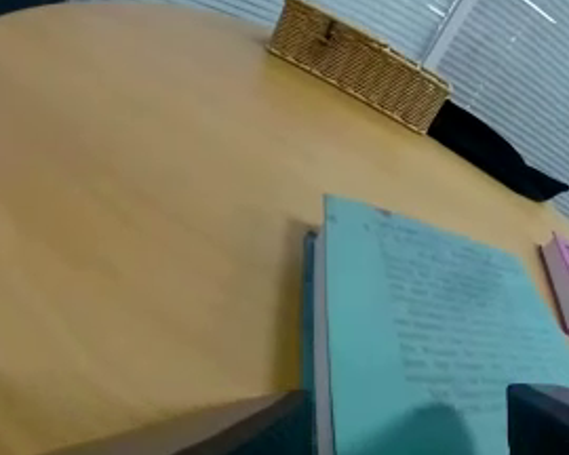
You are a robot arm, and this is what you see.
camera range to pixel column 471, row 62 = 670 mm
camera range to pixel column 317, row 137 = 314 mm
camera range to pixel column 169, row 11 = 500 mm
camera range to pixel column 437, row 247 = 131 mm
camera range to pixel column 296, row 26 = 461 mm
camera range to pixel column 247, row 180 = 227 mm
